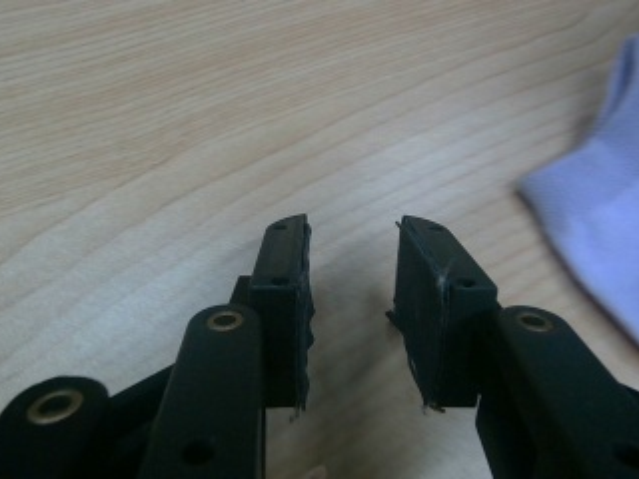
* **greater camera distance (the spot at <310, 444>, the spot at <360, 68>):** The spot at <360, 68>.
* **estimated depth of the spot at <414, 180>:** 13.0 cm.
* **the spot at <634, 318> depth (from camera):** 11.2 cm.
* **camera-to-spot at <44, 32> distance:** 14.9 cm.
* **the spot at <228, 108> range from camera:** 13.8 cm.
